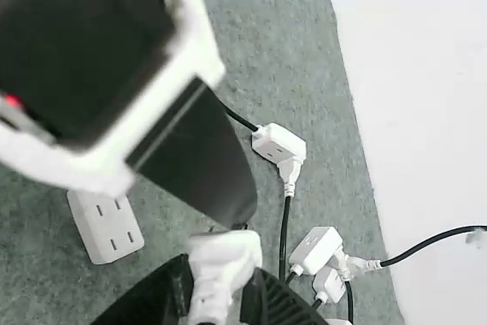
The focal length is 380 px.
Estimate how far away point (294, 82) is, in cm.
41.7
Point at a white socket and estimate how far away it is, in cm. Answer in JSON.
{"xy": [108, 226], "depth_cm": 24.0}
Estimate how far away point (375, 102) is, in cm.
49.5
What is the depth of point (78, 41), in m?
0.064
